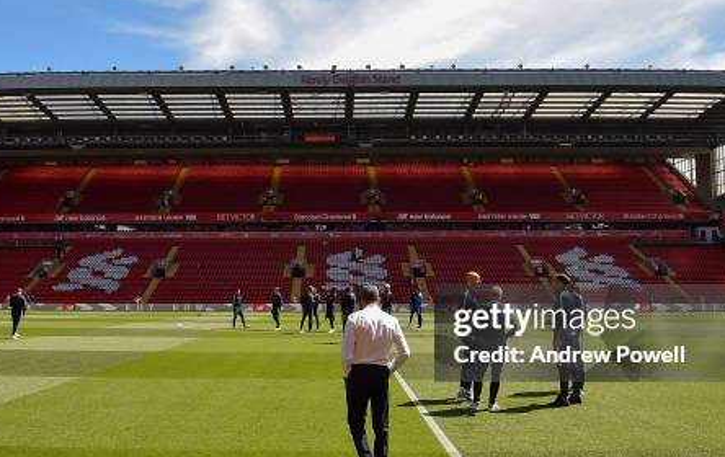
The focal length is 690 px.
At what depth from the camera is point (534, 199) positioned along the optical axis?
6057 centimetres

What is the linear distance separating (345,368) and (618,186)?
60.7 m

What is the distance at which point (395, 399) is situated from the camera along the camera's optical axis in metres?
12.0

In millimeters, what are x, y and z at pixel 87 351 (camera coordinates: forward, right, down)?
(19366, -7774, 3482)

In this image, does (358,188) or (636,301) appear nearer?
(636,301)

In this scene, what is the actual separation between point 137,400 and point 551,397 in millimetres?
7148

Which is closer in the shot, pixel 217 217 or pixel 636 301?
pixel 636 301

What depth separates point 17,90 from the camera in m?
48.9

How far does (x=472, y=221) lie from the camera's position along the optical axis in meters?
59.0

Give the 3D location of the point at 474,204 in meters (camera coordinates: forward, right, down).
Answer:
(60.27, 9.67, -2.05)

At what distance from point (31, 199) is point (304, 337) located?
45.3 metres

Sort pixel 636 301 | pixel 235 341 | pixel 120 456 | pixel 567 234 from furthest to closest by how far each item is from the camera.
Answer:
pixel 567 234 → pixel 636 301 → pixel 235 341 → pixel 120 456

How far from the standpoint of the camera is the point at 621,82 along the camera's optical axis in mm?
48896

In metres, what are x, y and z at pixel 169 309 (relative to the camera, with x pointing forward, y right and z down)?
(46.33, -13.04, 5.45)

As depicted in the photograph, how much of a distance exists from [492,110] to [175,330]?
3505cm

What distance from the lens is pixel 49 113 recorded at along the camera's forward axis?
55.0 m

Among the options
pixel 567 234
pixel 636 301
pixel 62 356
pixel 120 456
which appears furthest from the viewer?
pixel 567 234

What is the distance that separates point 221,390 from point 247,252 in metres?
43.7

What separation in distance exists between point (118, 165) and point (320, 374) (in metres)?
56.3

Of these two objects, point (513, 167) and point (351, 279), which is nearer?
point (351, 279)

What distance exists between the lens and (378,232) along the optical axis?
192ft

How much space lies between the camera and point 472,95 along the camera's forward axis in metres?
51.9

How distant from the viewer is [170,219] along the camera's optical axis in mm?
58499
